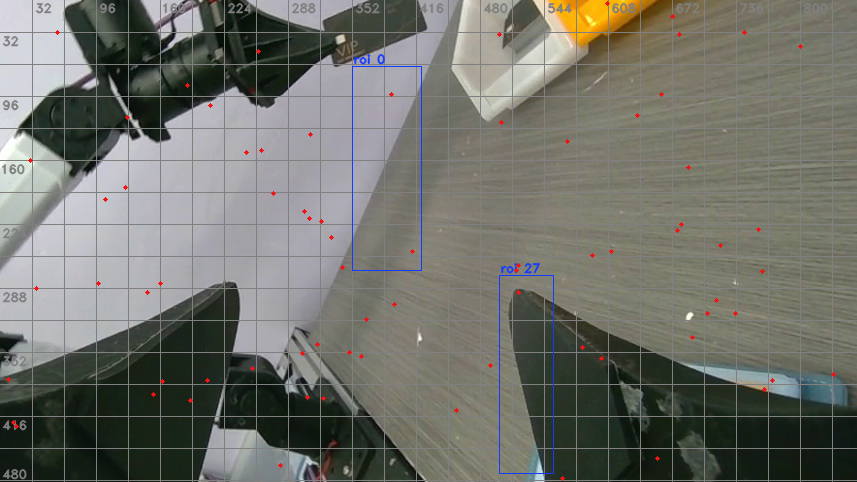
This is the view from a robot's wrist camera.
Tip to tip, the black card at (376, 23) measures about 0.076 meters.
